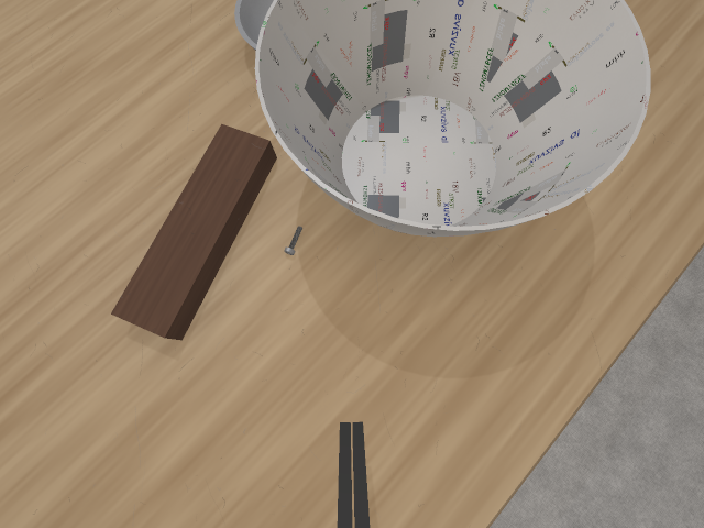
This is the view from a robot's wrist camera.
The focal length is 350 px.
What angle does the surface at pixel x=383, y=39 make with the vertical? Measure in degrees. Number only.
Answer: 22
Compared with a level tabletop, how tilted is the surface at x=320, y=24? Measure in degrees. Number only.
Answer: 71
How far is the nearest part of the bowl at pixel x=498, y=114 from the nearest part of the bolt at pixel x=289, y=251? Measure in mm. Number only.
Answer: 29
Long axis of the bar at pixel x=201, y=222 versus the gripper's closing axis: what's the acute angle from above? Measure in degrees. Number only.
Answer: 66
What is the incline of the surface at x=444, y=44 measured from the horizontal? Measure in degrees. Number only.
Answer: 68
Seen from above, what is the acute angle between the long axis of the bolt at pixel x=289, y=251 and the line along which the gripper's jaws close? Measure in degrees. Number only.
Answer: 68
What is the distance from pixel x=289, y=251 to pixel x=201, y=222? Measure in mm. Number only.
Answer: 47
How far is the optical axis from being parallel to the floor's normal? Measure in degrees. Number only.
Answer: 16
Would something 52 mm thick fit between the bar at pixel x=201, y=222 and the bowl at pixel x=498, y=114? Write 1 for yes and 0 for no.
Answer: 0
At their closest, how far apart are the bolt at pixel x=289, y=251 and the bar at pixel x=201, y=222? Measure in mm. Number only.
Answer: 30
